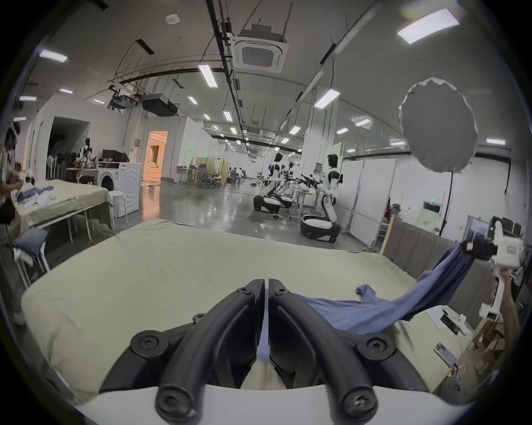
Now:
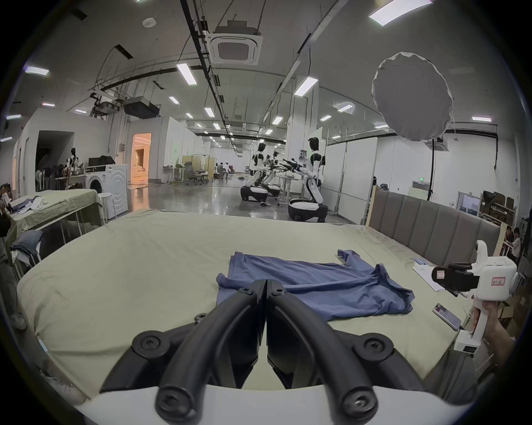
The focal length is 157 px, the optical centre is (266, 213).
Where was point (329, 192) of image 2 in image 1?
[342, 210]
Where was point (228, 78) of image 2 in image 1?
[248, 83]
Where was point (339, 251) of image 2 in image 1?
[357, 289]
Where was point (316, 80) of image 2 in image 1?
[338, 94]
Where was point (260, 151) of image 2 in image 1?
[277, 162]
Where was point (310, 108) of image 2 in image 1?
[328, 120]
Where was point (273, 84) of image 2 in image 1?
[293, 93]
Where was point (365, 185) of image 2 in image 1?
[379, 206]
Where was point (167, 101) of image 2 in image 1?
[186, 100]
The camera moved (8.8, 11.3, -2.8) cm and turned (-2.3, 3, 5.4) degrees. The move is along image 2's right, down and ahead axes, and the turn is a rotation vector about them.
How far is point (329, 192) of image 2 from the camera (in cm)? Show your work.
Same point in image 1: (342, 210)
Lens distortion: too large to triangulate
Depth by eye ~ 395.7 cm
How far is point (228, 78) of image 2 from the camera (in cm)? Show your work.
Same point in image 1: (248, 83)
Lens distortion: too large to triangulate
Depth by eye ~ 533.1 cm
